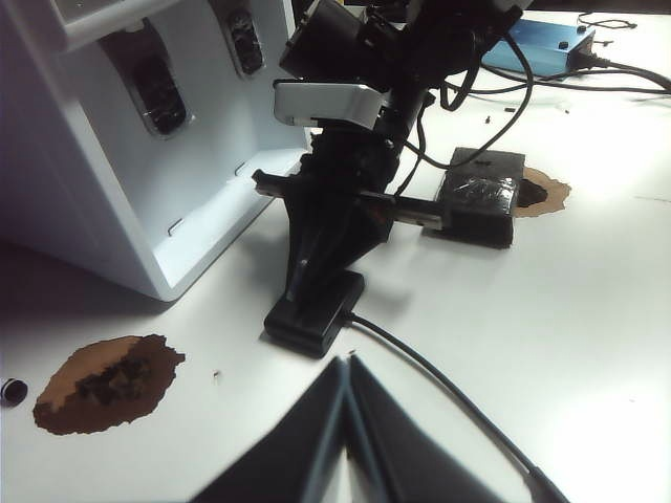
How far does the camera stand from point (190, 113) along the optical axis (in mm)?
356

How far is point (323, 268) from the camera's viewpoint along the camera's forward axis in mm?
345

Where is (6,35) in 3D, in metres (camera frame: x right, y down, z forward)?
(-0.174, -0.113, 0.244)

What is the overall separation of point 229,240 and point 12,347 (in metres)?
0.194

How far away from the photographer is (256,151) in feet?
1.696

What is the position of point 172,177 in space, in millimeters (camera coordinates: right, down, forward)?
(-150, -66, 416)

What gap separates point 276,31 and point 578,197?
1.045 feet

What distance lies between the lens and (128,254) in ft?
1.167

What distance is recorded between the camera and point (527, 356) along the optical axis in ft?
1.075

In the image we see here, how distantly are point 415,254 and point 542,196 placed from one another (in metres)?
0.144

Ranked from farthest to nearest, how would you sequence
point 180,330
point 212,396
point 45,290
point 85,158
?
point 45,290 > point 180,330 > point 212,396 > point 85,158

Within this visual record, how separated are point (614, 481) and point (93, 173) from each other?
0.357 meters

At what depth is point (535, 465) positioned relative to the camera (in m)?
0.275

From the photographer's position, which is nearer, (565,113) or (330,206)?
(330,206)

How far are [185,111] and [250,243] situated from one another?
0.136 metres

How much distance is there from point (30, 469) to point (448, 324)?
0.300 m

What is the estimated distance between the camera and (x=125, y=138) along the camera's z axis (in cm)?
34.4

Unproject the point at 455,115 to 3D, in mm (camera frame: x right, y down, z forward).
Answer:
(134, -167, 579)

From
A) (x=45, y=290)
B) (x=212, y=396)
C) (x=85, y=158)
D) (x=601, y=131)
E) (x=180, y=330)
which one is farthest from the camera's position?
(x=601, y=131)

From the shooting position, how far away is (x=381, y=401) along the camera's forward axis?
8.0 centimetres

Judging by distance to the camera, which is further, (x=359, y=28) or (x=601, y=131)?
(x=601, y=131)

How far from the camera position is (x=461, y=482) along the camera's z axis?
0.061 m

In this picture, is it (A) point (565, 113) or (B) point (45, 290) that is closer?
(B) point (45, 290)
